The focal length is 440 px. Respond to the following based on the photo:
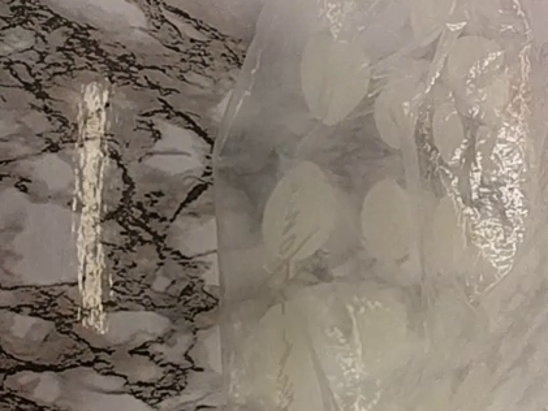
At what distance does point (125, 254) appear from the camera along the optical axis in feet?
0.376

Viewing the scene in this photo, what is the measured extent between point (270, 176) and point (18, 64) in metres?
0.080

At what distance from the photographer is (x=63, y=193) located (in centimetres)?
10.6

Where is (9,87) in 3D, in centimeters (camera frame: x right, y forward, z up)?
(-6.9, 9.8, 3.1)

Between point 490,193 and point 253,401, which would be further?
point 490,193

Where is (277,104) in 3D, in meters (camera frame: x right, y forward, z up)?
(0.001, 0.137, 0.032)

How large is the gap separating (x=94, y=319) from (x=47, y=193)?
35mm

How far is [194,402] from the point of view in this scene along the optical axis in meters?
0.121

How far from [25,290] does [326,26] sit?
0.422 ft

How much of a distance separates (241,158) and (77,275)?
0.058 metres

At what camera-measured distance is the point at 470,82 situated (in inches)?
7.96

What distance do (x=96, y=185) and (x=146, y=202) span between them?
15mm

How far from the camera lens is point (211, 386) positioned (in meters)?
0.125

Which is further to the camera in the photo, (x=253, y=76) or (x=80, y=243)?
(x=253, y=76)

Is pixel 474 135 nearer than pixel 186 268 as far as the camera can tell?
No

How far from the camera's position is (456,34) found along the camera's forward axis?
201 mm

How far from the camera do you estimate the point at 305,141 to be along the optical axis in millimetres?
140

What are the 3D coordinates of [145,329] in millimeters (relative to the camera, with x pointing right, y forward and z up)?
(-36, 116, -34)

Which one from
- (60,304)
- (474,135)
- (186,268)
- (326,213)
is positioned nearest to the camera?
(60,304)

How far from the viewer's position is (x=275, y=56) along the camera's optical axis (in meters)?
0.140

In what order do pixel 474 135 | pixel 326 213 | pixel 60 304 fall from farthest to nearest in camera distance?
1. pixel 474 135
2. pixel 326 213
3. pixel 60 304

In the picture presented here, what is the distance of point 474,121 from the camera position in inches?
7.89

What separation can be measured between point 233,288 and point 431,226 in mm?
93
